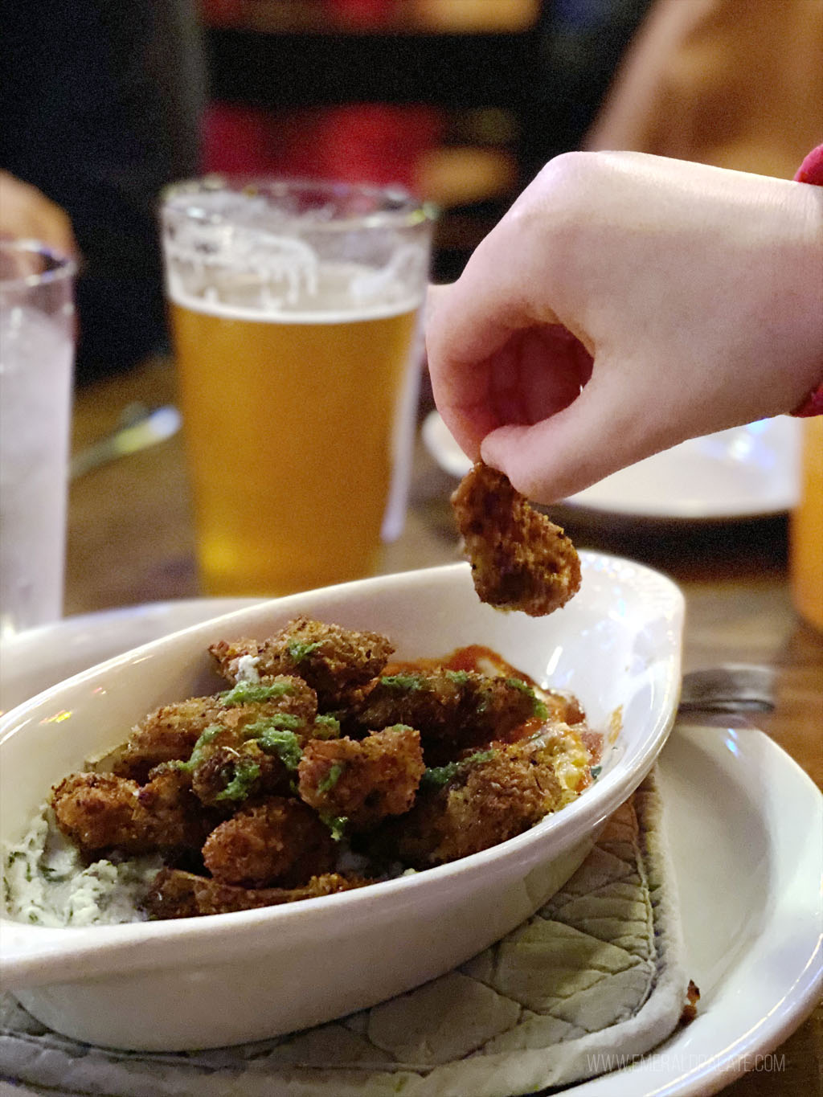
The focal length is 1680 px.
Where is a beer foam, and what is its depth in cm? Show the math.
Location: (294, 293)
Edge pixels: (167, 288), (421, 297)
Size in pixels = √((421 − 167)² + (297 − 288)²) = 254 px
Actual size ≈ 8.9 cm
Distance = focal length × actual size ÷ size in pixels = 1680 × 8.9 ÷ 254 = 58.9 cm
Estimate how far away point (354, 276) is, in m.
0.590
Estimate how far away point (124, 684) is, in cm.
44.5
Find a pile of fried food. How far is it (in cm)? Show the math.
Location: (328, 771)
Edge pixels: (56, 820), (596, 736)
Size in pixels = √((596 − 56)² + (820 − 736)²) = 546 px
Actual size ≈ 13.3 cm
Distance = focal length × actual size ÷ size in pixels = 1680 × 13.3 ÷ 546 = 40.9 cm
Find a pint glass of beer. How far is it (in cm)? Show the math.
Location: (293, 372)
Edge pixels: (293, 589), (296, 181)
Size in pixels = √((296 − 293)² + (589 − 181)²) = 408 px
Actual size ≈ 14.5 cm
Distance = focal length × actual size ÷ size in pixels = 1680 × 14.5 ÷ 408 = 59.7 cm
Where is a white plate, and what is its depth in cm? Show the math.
Location: (682, 474)
Edge pixels: (439, 464), (798, 477)
Size in pixels = √((798 − 439)² + (477 − 464)²) = 359 px
Actual size ≈ 14.9 cm
Distance = focal length × actual size ÷ size in pixels = 1680 × 14.9 ÷ 359 = 69.7 cm
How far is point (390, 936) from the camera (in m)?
0.384
